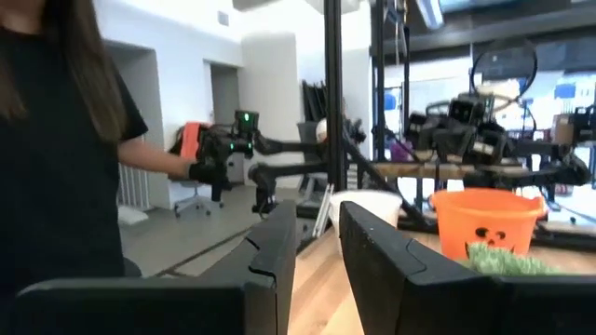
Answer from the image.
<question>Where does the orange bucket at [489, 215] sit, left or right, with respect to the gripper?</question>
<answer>right</answer>
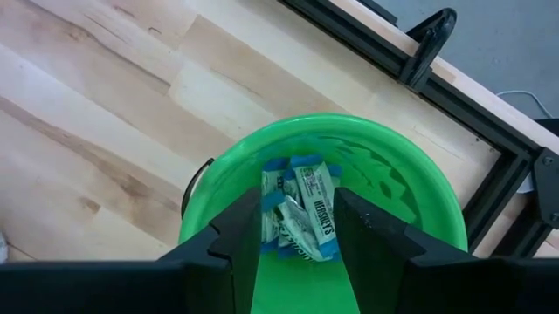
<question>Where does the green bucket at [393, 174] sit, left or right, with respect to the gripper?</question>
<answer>right</answer>
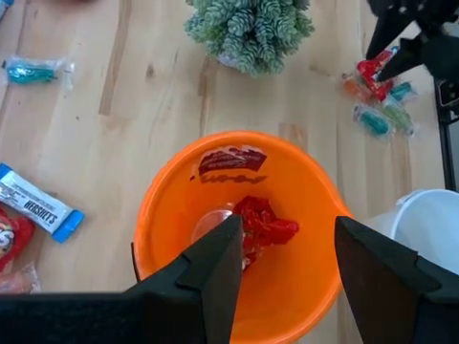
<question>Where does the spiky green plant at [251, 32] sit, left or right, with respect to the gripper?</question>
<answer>left</answer>
